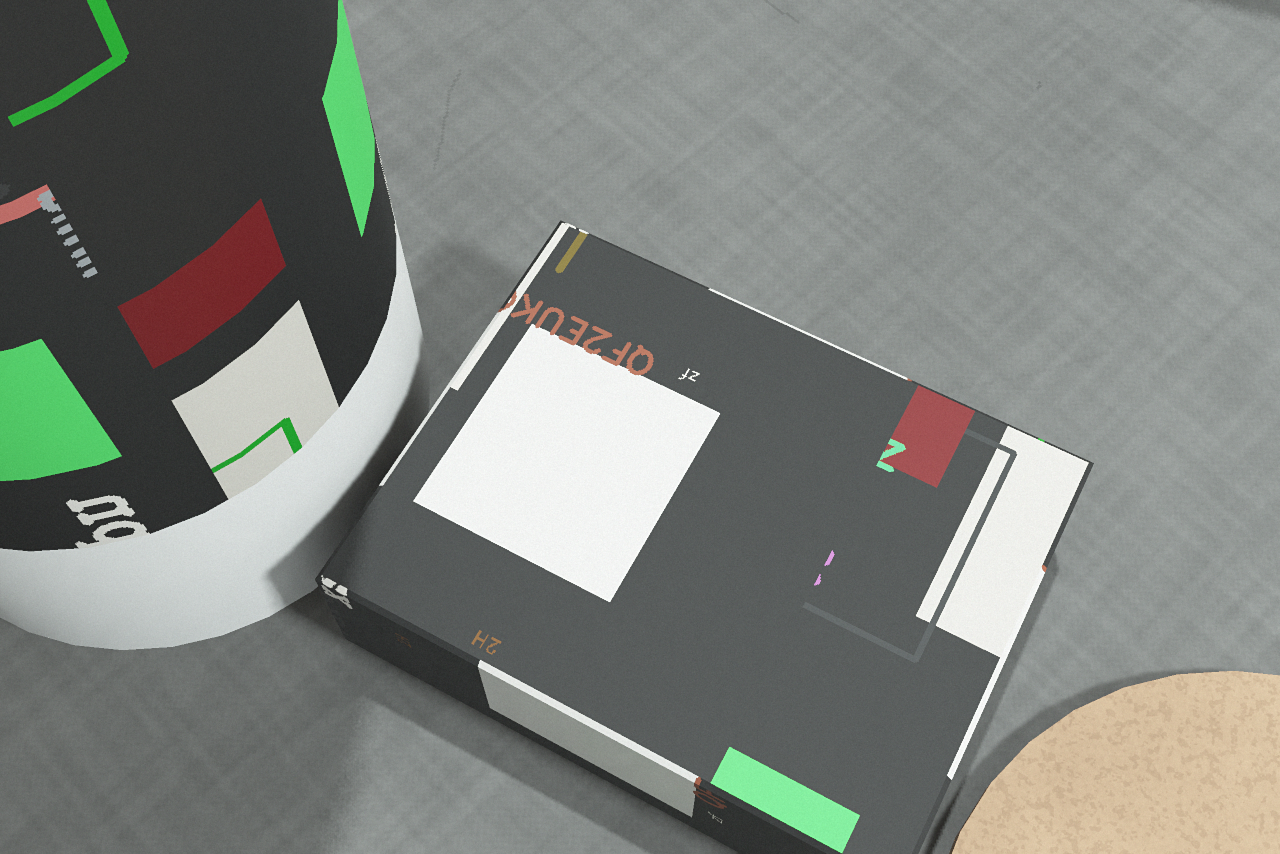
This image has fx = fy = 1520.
> Along the viewing direction, how far away is the spot at pixel column 530, row 626?
A: 7.8 centimetres B: 4.8 centimetres C: 20.8 centimetres D: 12.7 centimetres
C
> Please tell me the depth of the box located at column 707, row 556 as seen from the camera.
A: 21.3 centimetres B: 15.1 centimetres
A
> What's the depth to the spot at pixel column 409, row 317?
A: 10.6 centimetres B: 23.3 centimetres
B
> If I drew a straight line from the box located at column 707, row 556 to the spot at pixel column 608, row 475, how long would it be?
1.9 centimetres
> I want to know how far the spot at pixel column 668, row 258 is from the camera.
A: 51.3 centimetres B: 188.7 centimetres C: 26.8 centimetres D: 98.4 centimetres
C
> what is distance between the spot at pixel column 530, row 626 and the spot at pixel column 713, row 710
A: 5.7 centimetres B: 2.8 centimetres
B
> Next, the distance between the spot at pixel column 310, row 414 and the spot at pixel column 409, row 317.
A: 1.9 centimetres B: 3.5 centimetres
B
> If I drew a straight line from the spot at pixel column 1076, row 465 to the spot at pixel column 668, row 258, how long would it be?
A: 8.3 centimetres B: 11.7 centimetres
A
